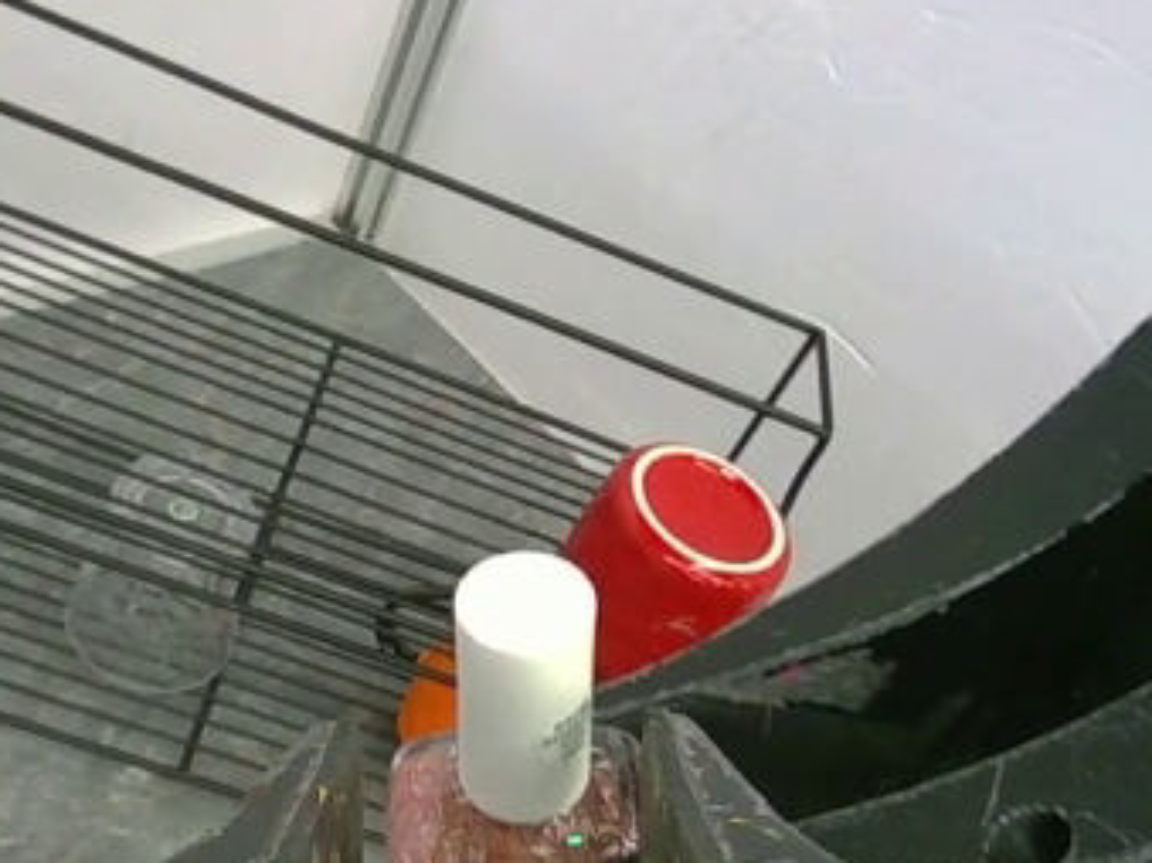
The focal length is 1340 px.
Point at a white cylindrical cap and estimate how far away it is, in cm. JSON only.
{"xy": [525, 606], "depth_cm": 14.2}
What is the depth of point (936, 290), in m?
0.748
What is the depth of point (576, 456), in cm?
90.1
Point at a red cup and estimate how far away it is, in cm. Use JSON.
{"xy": [677, 545], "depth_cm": 52.3}
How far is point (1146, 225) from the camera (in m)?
0.662
